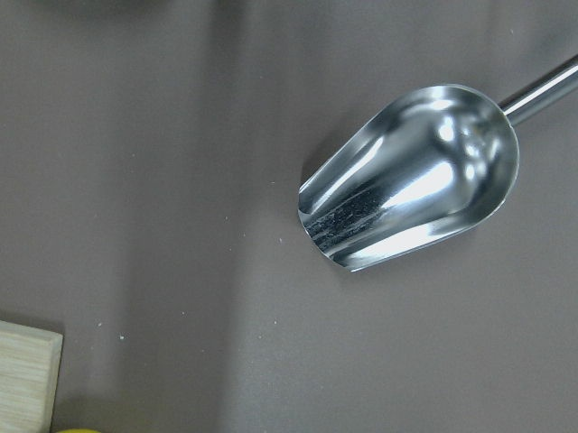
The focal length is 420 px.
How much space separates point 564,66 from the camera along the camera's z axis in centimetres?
24.9

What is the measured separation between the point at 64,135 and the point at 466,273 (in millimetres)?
313

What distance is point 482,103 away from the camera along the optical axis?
0.25 metres

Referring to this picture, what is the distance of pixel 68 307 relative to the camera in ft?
1.04

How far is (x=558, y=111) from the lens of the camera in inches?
11.71

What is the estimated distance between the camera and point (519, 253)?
306 millimetres

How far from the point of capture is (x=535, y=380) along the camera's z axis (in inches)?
12.29

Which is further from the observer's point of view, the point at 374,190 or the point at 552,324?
the point at 552,324

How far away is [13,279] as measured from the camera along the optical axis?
31.7cm

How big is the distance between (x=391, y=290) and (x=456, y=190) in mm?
87

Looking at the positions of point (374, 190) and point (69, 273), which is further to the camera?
point (69, 273)

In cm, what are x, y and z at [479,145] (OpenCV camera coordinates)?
(12.2, -4.5, 26.9)

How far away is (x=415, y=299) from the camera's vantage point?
0.31 meters

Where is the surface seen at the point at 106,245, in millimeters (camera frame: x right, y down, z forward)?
(-138, 23, 313)

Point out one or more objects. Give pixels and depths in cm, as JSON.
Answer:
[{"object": "metal scoop", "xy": [411, 176], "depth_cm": 28.3}]

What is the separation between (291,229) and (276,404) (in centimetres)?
13.5

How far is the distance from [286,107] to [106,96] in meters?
0.13
